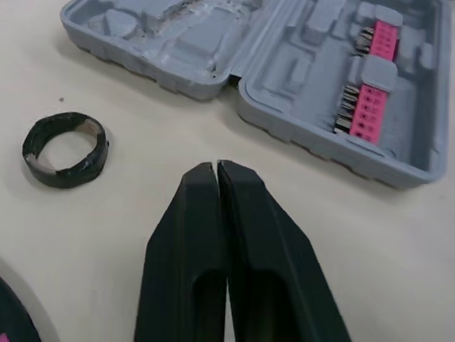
Before I do anything, I need to know how wide the black tape roll is.
[1] 26 centimetres
[2] 14 centimetres
[3] 8 centimetres
[4] 4 centimetres
4
How far does the black tape roll lie from the point of view of this shot?
[1] 32 centimetres
[2] 61 centimetres
[3] 17 centimetres
[4] 116 centimetres
3
Measure the grey tool case at pixel column 190, row 17 to the black tape roll at pixel column 87, row 169, straight line.
[1] 15 centimetres
[2] 22 centimetres
[3] 10 centimetres
1
